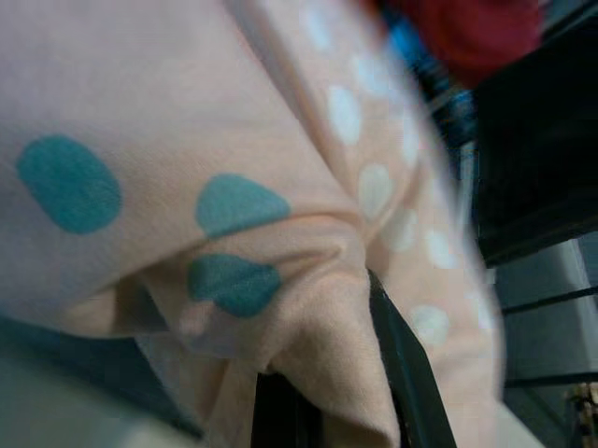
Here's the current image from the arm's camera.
Given point (269, 221) and point (379, 148), the farther one from the lens is point (379, 148).
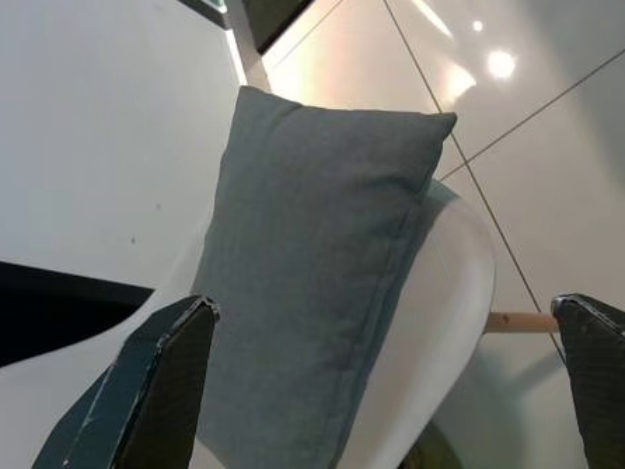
Given point (373, 314) and point (489, 69), the farther one from the lens is point (489, 69).
